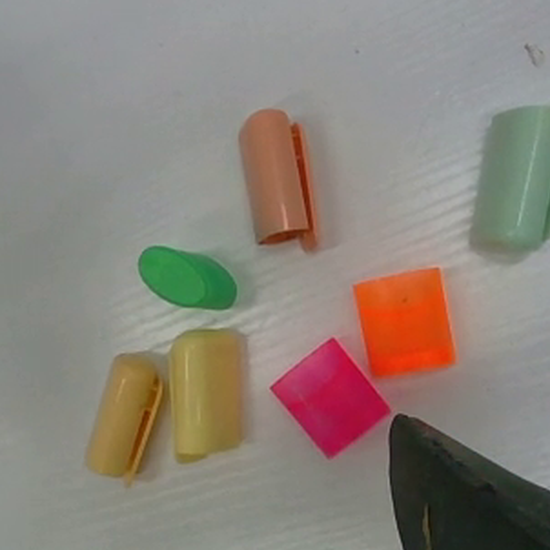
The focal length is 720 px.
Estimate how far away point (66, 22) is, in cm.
26.4
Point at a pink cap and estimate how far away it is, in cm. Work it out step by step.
Position in the image: (330, 396)
Edge pixels: (300, 361), (360, 436)
Size in the image = sqrt((360 - 300)^2 + (436 - 361)^2) = 96 px
Actual size: about 3.0 cm
Distance = focal length * actual size / size in the image = 720 * 3.0 / 96 = 22.5 cm
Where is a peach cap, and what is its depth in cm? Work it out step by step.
Position in the image: (274, 177)
Edge pixels: (267, 111), (288, 238)
Size in the image = sqrt((288 - 267)^2 + (238 - 111)^2) = 129 px
Actual size: about 4.0 cm
Distance = focal length * actual size / size in the image = 720 * 4.0 / 129 = 22.3 cm
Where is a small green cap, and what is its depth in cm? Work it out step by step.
Position in the image: (184, 275)
Edge pixels: (181, 307), (193, 253)
Size in the image = sqrt((193 - 181)^2 + (307 - 253)^2) = 55 px
Actual size: about 1.7 cm
Distance = focal length * actual size / size in the image = 720 * 1.7 / 55 = 22.3 cm
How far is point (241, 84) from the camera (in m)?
0.24
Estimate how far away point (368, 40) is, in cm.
23.2
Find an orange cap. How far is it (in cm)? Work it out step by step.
Position in the image: (401, 317)
Edge pixels: (397, 274), (412, 371)
Size in the image = sqrt((412 - 397)^2 + (371 - 274)^2) = 98 px
Actual size: about 3.0 cm
Distance = focal length * actual size / size in the image = 720 * 3.0 / 98 = 22.0 cm
